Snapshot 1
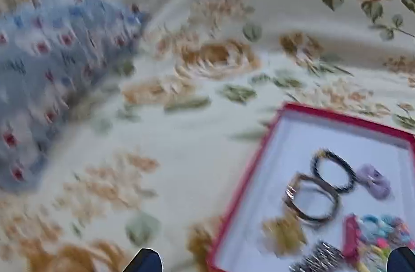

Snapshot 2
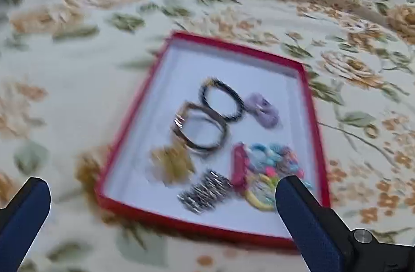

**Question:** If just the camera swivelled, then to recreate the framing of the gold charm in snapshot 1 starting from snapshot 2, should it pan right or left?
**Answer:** left

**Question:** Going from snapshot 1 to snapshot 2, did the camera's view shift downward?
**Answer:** yes

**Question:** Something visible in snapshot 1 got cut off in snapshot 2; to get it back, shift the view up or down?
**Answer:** up

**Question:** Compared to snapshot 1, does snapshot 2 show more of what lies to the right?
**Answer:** yes

